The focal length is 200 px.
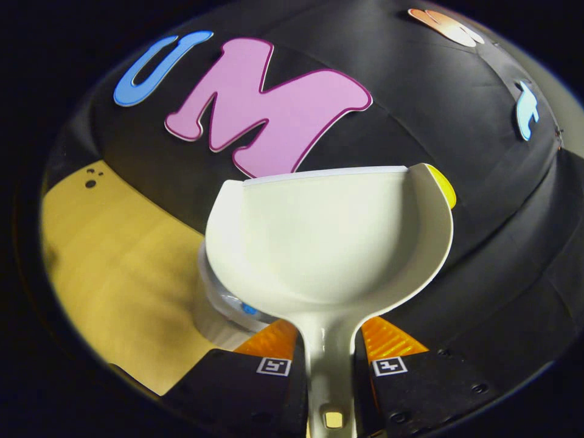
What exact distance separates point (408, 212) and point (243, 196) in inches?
6.46

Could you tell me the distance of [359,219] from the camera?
0.162 metres

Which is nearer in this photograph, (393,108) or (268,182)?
(268,182)

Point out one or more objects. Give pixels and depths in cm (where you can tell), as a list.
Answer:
- garbage bin (225, 311)
- dustpan (329, 243): 16.2 cm

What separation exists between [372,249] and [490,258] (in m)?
0.662

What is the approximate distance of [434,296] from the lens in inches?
19.14

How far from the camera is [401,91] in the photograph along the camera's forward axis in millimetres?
253

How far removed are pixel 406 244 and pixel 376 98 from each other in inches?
12.64

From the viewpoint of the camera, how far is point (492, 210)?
34.8cm

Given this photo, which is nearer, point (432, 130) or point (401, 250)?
point (401, 250)

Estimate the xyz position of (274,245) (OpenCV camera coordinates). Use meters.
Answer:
(-0.016, 0.027, 0.174)

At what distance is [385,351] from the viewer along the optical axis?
6.7 centimetres

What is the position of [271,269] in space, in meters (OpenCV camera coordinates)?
(-0.020, 0.049, 0.165)

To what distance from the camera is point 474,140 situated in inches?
10.40

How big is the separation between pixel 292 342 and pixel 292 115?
0.381 metres

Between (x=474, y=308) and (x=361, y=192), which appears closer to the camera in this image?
(x=361, y=192)

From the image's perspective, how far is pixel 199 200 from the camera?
483 mm

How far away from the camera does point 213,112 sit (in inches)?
13.06
